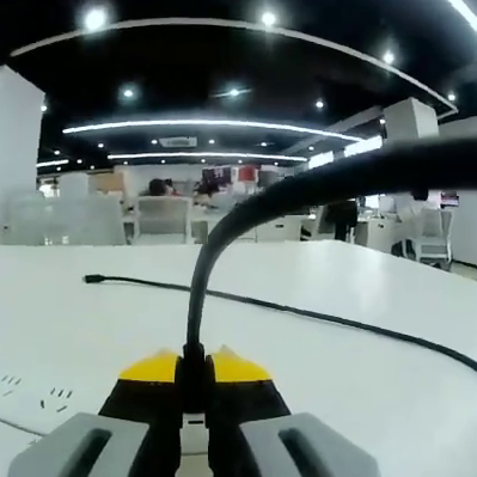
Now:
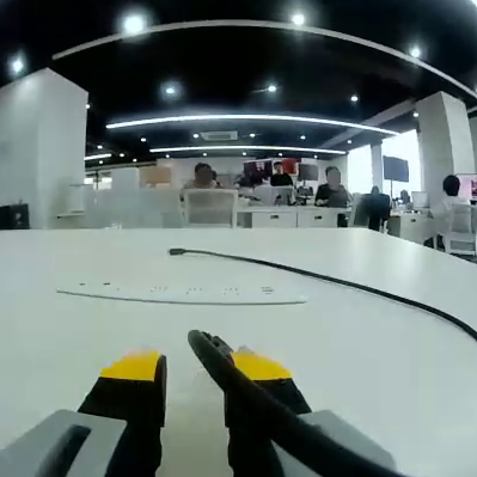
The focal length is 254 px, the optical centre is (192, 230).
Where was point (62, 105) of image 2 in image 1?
[18, 107]
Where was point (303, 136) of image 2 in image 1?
[264, 143]
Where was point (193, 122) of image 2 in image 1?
[152, 127]
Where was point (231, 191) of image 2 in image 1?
[187, 199]
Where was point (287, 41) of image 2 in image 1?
[255, 43]
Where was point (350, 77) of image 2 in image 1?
[318, 82]
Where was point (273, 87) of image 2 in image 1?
[236, 91]
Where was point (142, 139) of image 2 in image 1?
[100, 145]
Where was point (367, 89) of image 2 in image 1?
[334, 94]
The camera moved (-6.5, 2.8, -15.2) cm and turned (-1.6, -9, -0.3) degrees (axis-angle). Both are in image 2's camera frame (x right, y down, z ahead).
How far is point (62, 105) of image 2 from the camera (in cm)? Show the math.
Same point in image 1: (18, 107)
Lens distortion: too large to triangulate
Depth ≈ 250.2 cm
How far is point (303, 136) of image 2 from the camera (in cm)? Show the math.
Same point in image 1: (264, 143)
Lens distortion: too large to triangulate
Depth ≈ 508.4 cm
